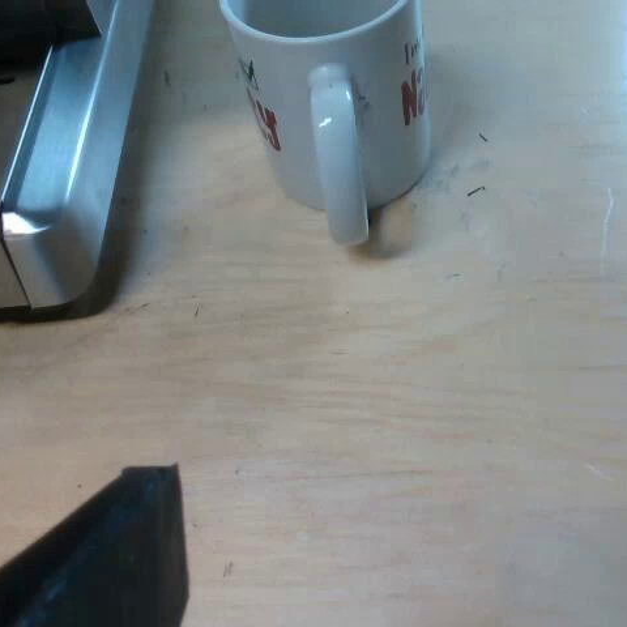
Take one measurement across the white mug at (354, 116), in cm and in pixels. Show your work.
Real size: about 7.6 cm
Opposite edges: (258, 124), (428, 110)
Apparent size = sqrt((428 - 258)^2 + (124 - 110)^2) = 171 px
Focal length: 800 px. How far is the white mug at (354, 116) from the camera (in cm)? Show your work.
Distance from the camera = focal length * real size / apparent size = 800 * 7.6 / 171 = 35.6 cm
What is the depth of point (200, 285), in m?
0.36
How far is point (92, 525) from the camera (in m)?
0.09
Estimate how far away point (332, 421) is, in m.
0.32
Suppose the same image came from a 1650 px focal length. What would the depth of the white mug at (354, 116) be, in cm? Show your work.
Distance from the camera = focal length * real size / apparent size = 1650 * 7.6 / 171 = 73.3 cm
